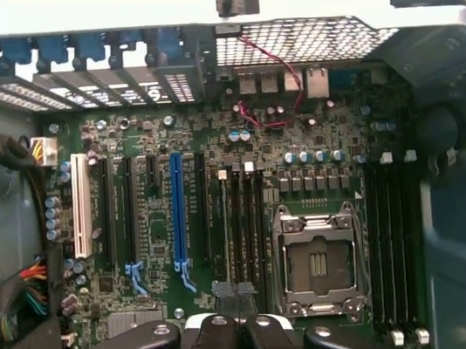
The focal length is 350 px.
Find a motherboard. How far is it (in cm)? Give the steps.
Location: (178, 202)
Endpoints: (48, 233), (410, 212)
Apparent size = √((410 − 48)² + (233 − 212)²) = 363 px
Actual size ≈ 30.9 cm
Depth = focal length × actual size ÷ apparent size = 350 × 30.9 ÷ 363 = 29.8 cm
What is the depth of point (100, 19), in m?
0.15
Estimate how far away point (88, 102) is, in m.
0.27
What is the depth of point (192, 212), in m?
0.30
